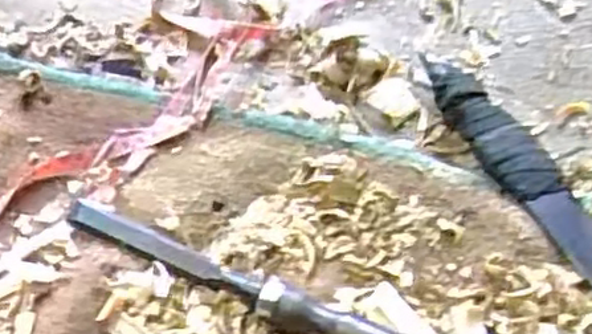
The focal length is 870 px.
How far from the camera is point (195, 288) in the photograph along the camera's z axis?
1.610 ft

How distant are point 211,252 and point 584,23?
0.969ft

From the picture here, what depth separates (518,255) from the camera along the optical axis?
48.9 centimetres

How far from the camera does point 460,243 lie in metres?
0.495

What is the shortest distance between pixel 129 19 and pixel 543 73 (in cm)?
27.9

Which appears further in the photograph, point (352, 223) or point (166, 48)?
point (166, 48)

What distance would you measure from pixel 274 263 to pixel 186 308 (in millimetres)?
58

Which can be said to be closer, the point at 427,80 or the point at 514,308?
the point at 514,308

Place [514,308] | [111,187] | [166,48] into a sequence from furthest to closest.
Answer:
[166,48], [111,187], [514,308]

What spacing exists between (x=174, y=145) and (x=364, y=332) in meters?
0.172

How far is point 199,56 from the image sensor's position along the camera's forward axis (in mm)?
582

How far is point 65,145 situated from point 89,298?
0.109m

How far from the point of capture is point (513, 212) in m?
0.499

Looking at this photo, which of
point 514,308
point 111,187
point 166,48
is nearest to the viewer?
point 514,308

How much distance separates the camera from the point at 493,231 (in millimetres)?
496

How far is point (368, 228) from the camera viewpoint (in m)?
0.508

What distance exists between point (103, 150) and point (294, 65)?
0.452ft

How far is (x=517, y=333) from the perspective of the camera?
1.540ft

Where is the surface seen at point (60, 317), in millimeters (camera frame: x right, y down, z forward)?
(-134, 85, 482)

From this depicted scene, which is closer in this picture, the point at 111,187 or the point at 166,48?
the point at 111,187

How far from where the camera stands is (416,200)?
51.1cm

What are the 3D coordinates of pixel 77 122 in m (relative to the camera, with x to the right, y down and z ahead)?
(-0.141, -0.029, 0.552)

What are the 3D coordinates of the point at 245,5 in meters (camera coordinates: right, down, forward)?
(-0.035, -0.111, 0.602)
